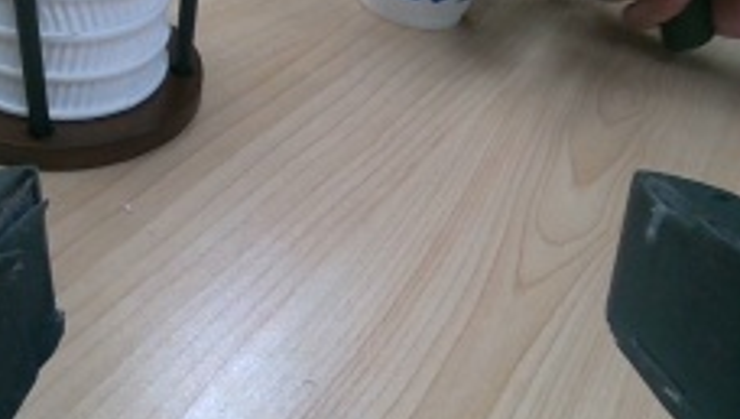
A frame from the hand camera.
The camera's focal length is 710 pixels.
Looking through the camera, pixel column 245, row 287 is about 0.213 metres away.
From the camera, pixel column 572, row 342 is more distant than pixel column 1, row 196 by 0.144 metres.
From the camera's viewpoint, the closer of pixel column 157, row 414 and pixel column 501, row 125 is pixel column 157, row 414.
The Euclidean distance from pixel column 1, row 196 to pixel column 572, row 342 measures 0.185 metres.
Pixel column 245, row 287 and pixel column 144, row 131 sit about 0.071 metres from each other.
